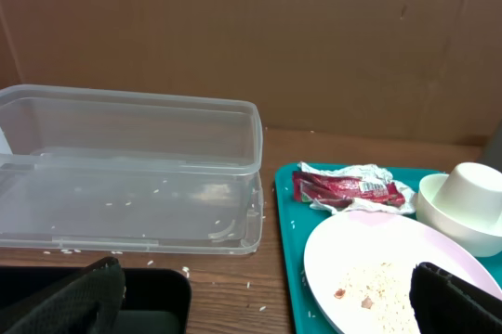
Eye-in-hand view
Looking down the gripper's axis, the fingertips are behind the rice @ <374, 286> by 139 millimeters.
According to the wrist camera, the rice @ <374, 286> sits relative to the claw's center line at 157 millimeters down.
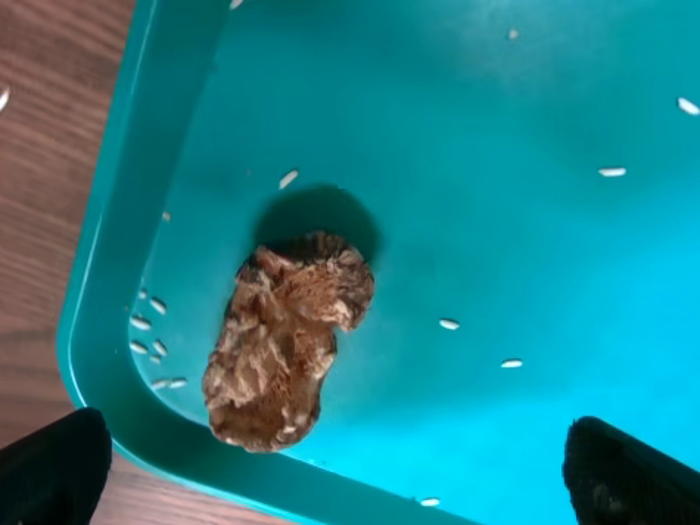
Looking down the gripper's axis, the fingertips are behind the teal tray @ <624, 279> by 57 millimeters.
According to the wrist camera, the teal tray @ <624, 279> sits relative to the claw's center line at 5 millimeters up.
